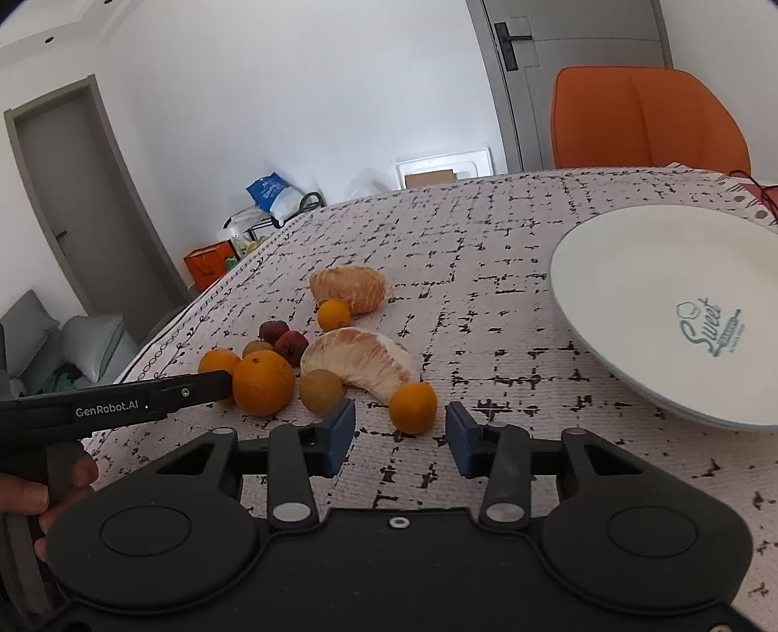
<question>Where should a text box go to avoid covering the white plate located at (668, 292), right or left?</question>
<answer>left</answer>
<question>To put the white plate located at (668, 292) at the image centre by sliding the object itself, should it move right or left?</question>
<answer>left</answer>
